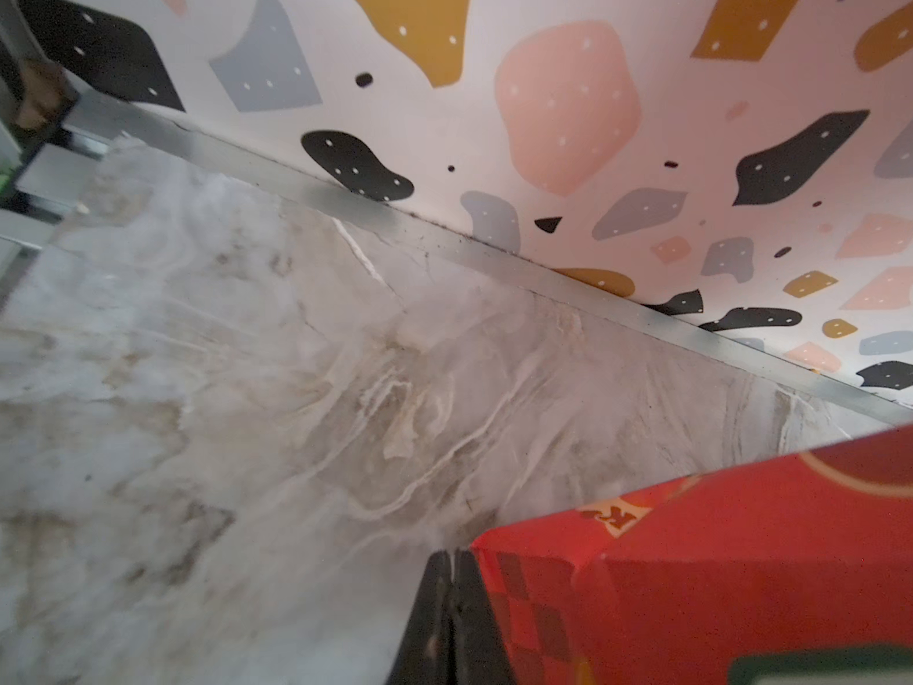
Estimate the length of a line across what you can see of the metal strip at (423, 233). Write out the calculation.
Actual span ≈ 44.7 cm
Opposite edges: (73, 109), (805, 368)
Span in the image = √((805 - 73)² + (368 - 109)²) = 776 px
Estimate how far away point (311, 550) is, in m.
0.117
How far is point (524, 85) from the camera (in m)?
0.139
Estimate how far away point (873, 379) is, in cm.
30.1
